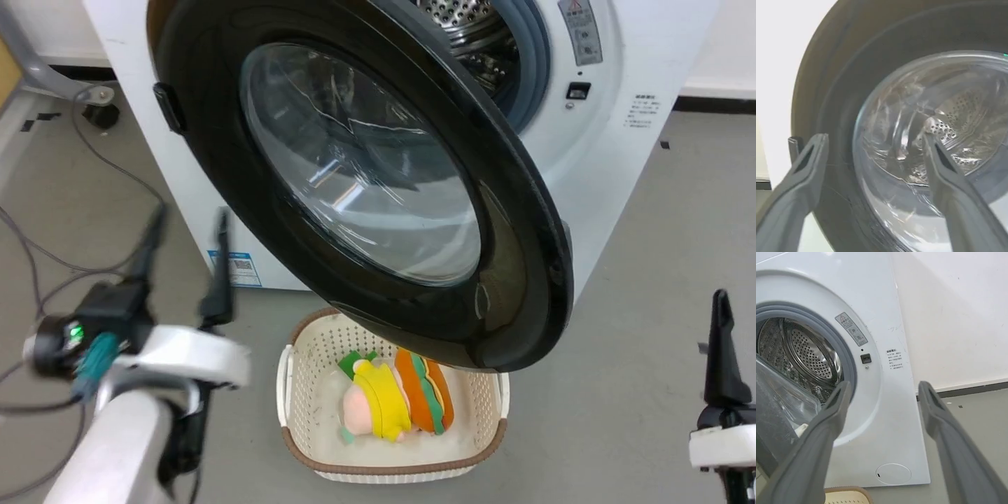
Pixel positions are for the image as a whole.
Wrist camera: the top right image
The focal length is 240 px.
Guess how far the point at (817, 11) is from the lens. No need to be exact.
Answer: I'd estimate 32 centimetres.
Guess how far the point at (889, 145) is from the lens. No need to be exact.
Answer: I'd estimate 44 centimetres.
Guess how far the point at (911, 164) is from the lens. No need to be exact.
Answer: I'd estimate 45 centimetres.
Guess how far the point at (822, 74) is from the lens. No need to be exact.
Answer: I'd estimate 32 centimetres.
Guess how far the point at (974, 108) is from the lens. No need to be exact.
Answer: I'd estimate 42 centimetres.
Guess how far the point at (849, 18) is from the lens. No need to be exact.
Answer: I'd estimate 29 centimetres.
